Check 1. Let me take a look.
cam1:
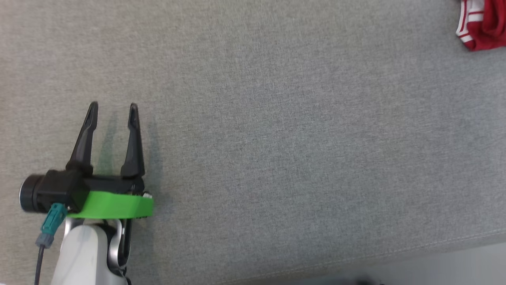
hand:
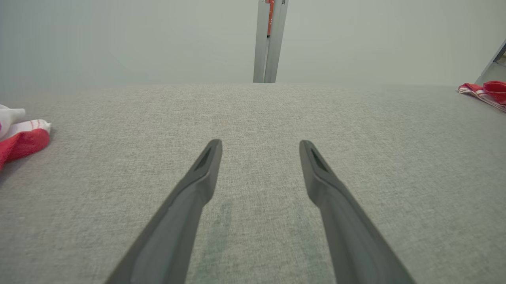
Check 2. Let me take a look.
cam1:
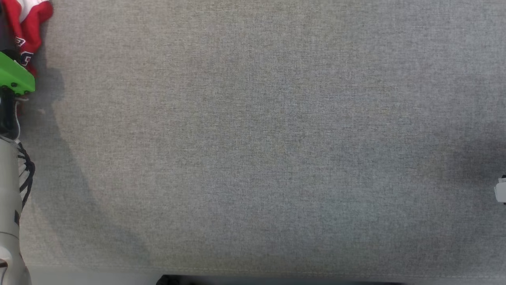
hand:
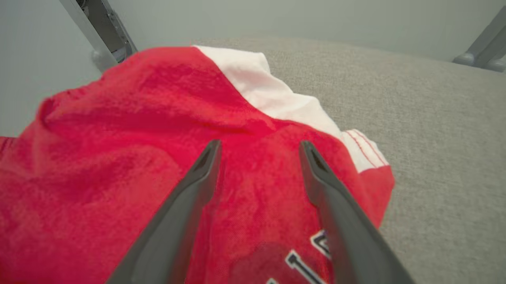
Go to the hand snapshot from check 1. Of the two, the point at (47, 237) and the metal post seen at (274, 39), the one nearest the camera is the point at (47, 237).
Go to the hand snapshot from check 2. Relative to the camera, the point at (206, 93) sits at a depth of 13.1 centimeters.
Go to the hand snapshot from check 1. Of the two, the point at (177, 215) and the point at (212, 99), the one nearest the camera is the point at (177, 215).
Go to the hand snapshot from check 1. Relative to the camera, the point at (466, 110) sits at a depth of 29.3 centimeters.
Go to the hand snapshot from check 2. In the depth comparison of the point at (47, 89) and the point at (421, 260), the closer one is the point at (421, 260).
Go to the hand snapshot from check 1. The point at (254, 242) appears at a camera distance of 11.1 centimeters.
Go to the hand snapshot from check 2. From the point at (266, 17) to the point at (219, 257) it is 52.8 centimeters.
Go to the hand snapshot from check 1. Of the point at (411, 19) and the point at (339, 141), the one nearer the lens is the point at (339, 141).
